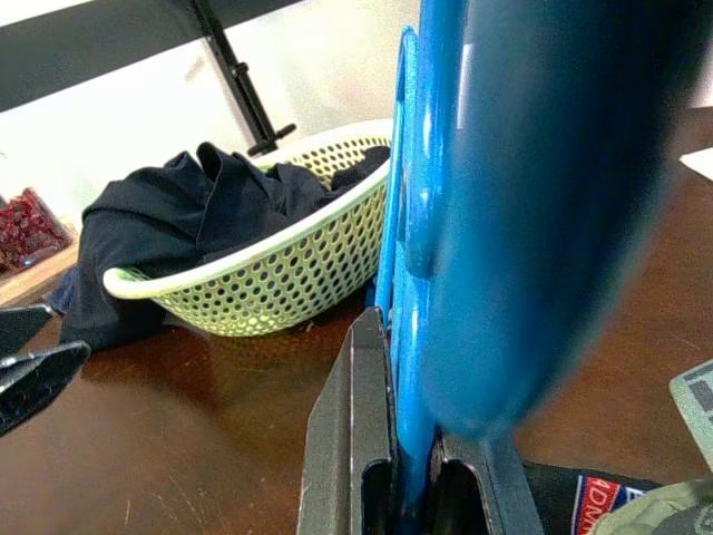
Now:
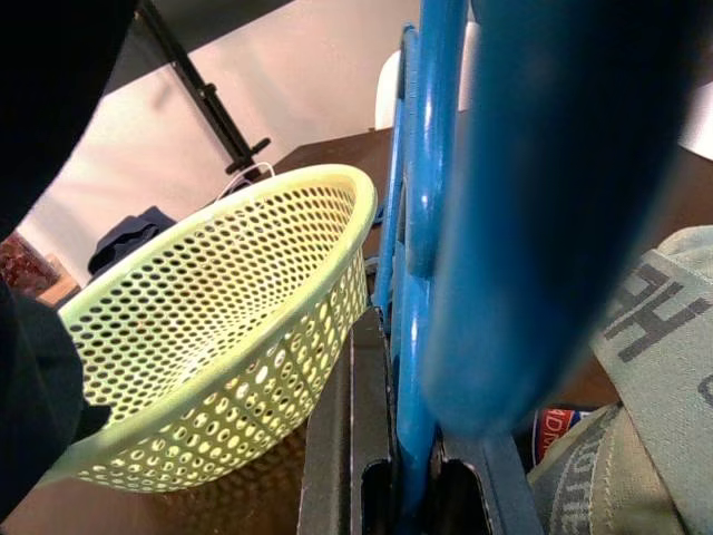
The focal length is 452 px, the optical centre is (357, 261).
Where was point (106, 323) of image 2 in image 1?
hidden
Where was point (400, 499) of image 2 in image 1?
on the gripper
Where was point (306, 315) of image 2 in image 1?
moved
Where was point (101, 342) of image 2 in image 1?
hidden
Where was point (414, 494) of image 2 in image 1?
on the gripper
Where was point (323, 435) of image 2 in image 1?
on the gripper
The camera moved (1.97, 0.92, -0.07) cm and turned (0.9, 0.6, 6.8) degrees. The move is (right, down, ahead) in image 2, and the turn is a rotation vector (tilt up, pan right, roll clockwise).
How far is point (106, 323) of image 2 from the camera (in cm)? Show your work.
Match in image 1: hidden, so can't triangulate
Depth ≈ 35.6 cm
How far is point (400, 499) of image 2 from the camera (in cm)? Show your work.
Match in image 1: it moves with the camera, so can't triangulate
Depth ≈ 6.9 cm
